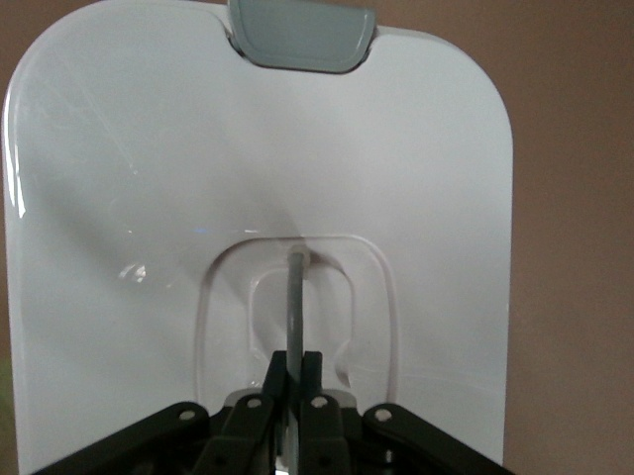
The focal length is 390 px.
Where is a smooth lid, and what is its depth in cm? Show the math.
Pixel: (130, 197)
Opposite edges: (6, 238), (510, 226)
Apparent size = sqrt((510 - 6)**2 + (238 - 226)**2) = 504 px
Real size ~ 22.6 cm
Distance from the camera = focal length * real size / apparent size = 390 * 22.6 / 504 = 17.5 cm
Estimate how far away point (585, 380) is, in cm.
46.1
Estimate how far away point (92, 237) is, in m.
0.159
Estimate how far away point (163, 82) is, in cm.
16.4
